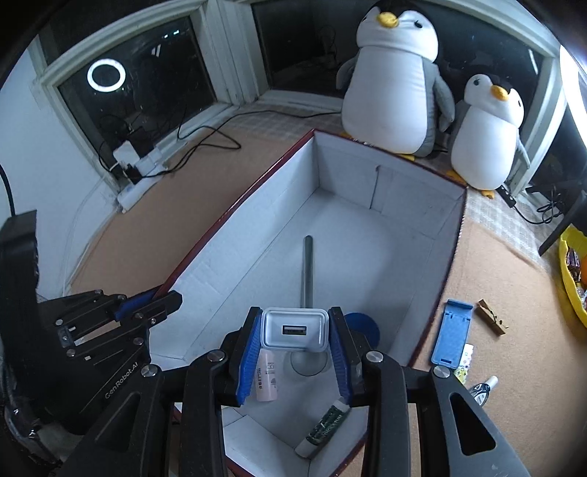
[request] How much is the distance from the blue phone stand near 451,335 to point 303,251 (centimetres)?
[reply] 20.4 cm
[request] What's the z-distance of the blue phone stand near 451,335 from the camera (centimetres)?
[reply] 19.5 cm
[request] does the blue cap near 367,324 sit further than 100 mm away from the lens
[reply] yes
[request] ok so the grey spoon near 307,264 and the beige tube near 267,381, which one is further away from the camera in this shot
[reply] the grey spoon
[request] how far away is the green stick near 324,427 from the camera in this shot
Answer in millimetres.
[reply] 165 mm
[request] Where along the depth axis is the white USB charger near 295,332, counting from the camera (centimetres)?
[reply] 10.8 cm
